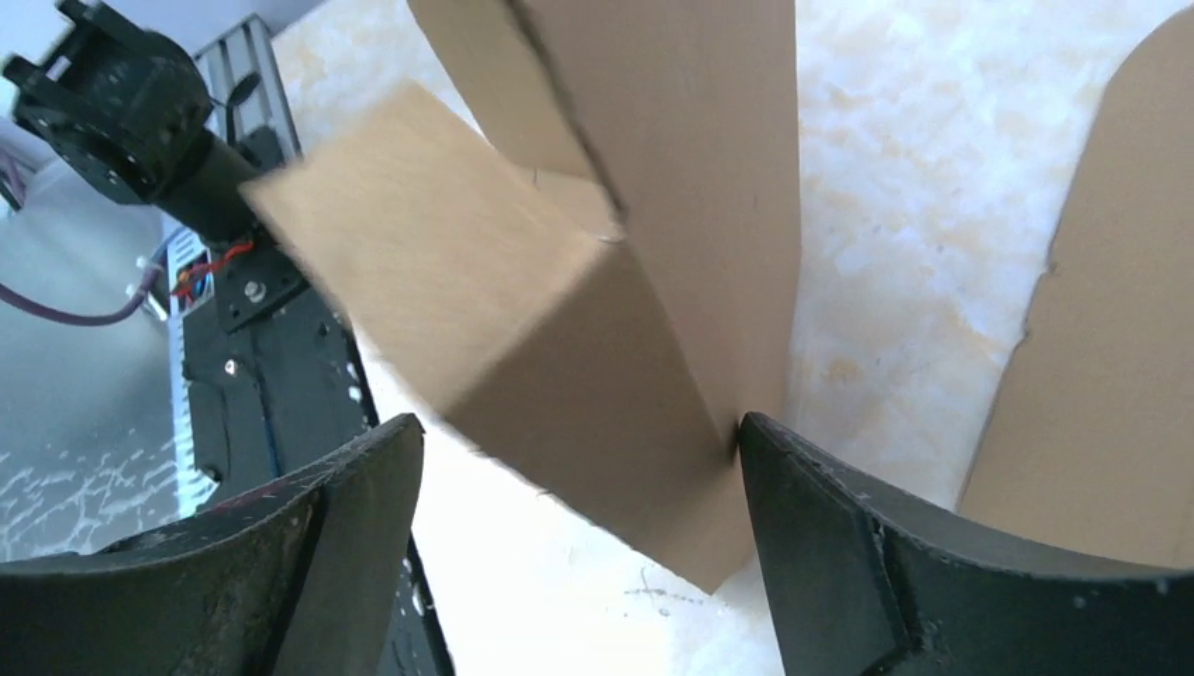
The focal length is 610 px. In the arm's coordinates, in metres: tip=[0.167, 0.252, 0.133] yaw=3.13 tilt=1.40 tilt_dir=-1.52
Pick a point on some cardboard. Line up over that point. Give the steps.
Cardboard: pixel (1083, 464)
Going straight down, the gripper lands at: (581, 426)
Offset right in the picture ≈ 0.145 m
Offset up in the picture ≈ 0.012 m (measured in the arm's xy plane; from this camera angle, the point appears below the landing spot)
Picture right, in the arm's axes = (cos(yaw), sin(yaw)) = (cos(3.13), sin(3.13)) = (-1.000, 0.012)
Picture up, in the arm's axes = (-sin(yaw), cos(yaw)) = (-0.012, -1.000)
Move = offset right · picture right + offset up · picture up = 0.145 · (-1.000, 0.012) + 0.012 · (-0.012, -1.000) = (-0.145, -0.010) m
Goal = tip + move = (0.167, 0.252) + (-0.145, -0.010) = (0.022, 0.242) m
Distance to move = √((-0.145)² + (-0.010)²) = 0.145 m
Already lined up (within 0.02 m)? 0.145 ≥ 0.02, so no
